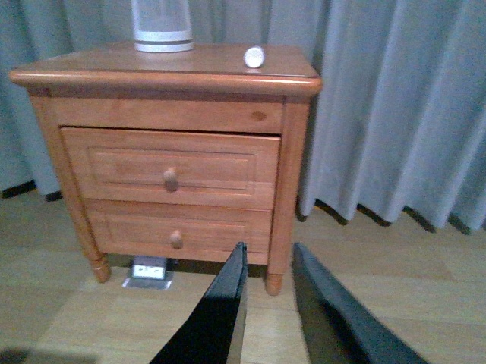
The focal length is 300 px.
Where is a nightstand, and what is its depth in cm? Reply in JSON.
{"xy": [175, 148], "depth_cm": 52.6}
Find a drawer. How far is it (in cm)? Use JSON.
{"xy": [165, 167], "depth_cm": 54.8}
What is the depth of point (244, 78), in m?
0.450
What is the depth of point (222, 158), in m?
0.530
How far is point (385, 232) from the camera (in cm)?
94.7
